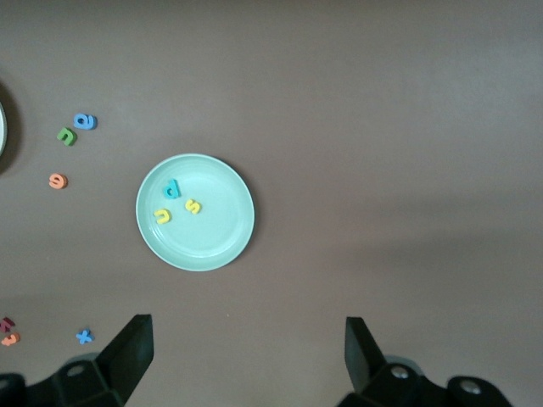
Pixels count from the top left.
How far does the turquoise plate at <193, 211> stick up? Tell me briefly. As it sits, the turquoise plate at <193, 211> is 0.8 inches tall.
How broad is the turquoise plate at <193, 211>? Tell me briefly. The real-world width of the turquoise plate at <193, 211> is close to 7.8 inches.
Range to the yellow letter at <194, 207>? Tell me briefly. The yellow letter at <194, 207> lies at roughly 21.9 inches from the camera.
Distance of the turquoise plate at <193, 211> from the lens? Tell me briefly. Along the camera's viewing axis, the turquoise plate at <193, 211> is 21.9 inches out.
